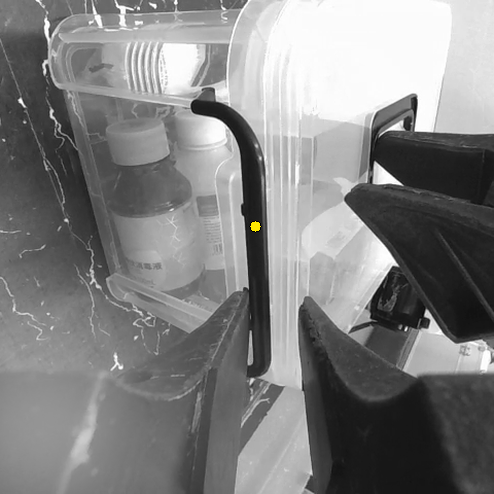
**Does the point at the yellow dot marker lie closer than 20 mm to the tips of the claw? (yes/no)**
No.

